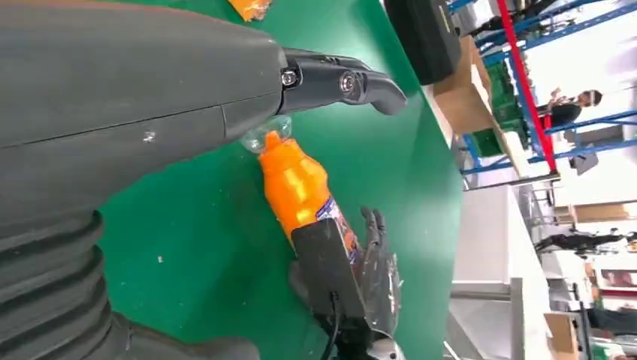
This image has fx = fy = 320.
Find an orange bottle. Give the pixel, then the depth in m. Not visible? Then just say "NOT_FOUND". x=297, y=184, 0.340 m
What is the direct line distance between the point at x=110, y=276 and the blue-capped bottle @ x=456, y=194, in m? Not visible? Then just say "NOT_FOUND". NOT_FOUND
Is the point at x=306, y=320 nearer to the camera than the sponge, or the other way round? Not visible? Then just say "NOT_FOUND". NOT_FOUND
